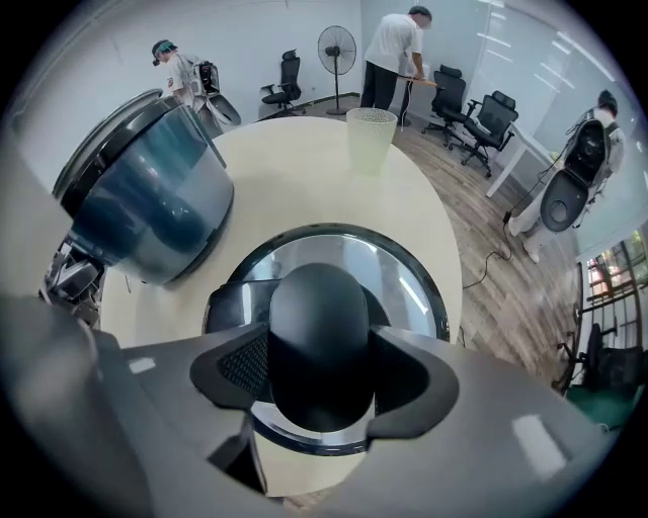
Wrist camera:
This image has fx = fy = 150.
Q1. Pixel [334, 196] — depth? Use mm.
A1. About 247 mm

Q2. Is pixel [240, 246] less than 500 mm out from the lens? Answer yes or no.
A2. Yes

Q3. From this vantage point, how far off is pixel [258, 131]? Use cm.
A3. About 42.7 cm

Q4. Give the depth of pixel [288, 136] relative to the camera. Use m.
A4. About 0.371 m

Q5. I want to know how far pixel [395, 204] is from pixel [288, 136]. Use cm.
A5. About 36.8 cm

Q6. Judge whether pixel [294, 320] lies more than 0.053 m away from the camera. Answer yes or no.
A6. Yes

